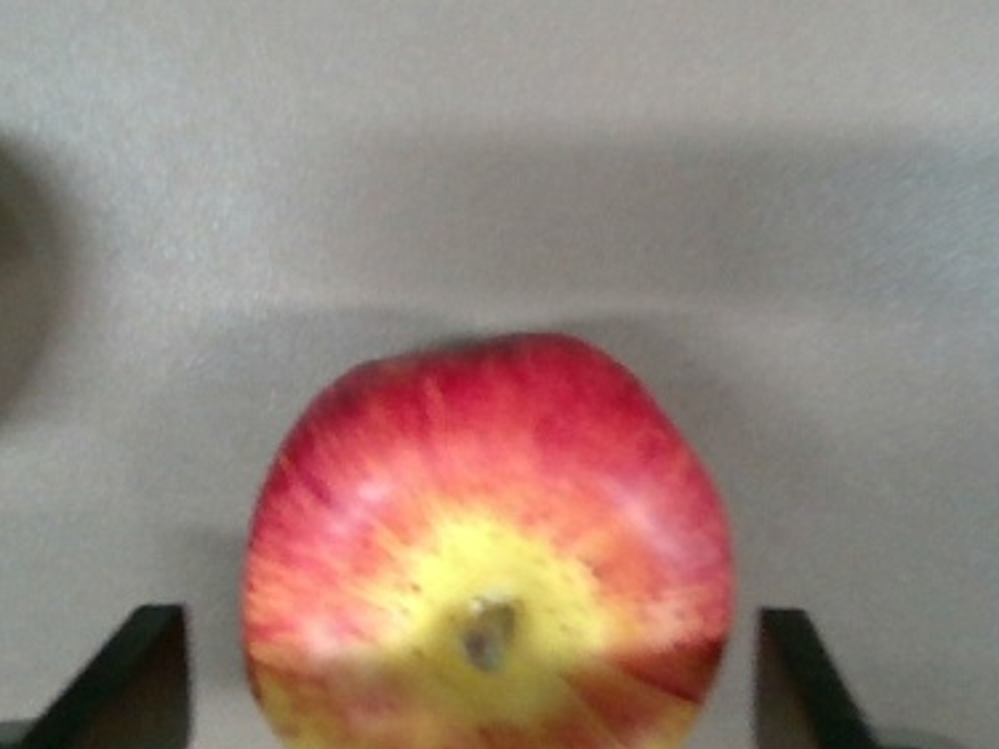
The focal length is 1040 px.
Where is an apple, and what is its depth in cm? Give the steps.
Location: (491, 585)
Endpoints: (243, 595), (733, 595)
Apparent size = 733 - 243 = 490 px
Actual size ≈ 6.6 cm
Depth = focal length × actual size / apparent size = 1040 × 6.6 / 490 = 14.0 cm
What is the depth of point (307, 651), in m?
0.13
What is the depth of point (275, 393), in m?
0.19
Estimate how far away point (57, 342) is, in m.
0.19
